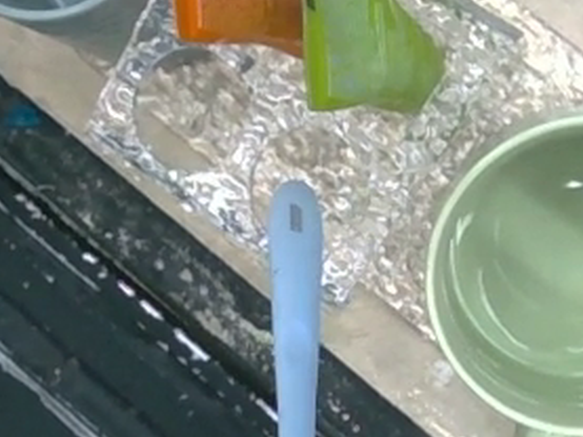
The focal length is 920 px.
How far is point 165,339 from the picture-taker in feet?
1.251

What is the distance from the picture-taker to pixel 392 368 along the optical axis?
360 millimetres

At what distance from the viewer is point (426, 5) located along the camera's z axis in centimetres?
26.5

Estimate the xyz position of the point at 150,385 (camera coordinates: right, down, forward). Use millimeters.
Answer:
(-60, 71, 384)

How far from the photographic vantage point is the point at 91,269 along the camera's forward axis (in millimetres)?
388

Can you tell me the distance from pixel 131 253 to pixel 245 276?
0.052 m

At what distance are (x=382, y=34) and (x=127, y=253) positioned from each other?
0.630ft

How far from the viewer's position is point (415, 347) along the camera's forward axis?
356 millimetres

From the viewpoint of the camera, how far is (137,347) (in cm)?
38.5

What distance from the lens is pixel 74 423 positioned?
1.285 feet

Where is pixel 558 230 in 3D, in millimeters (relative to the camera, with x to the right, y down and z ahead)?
(97, 5, 332)

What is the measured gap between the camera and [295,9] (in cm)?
26.4

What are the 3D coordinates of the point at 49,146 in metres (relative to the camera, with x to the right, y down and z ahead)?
(-0.103, -0.030, 0.400)

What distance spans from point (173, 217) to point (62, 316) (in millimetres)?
67

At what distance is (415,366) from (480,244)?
0.057 meters

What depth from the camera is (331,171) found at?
27.6cm
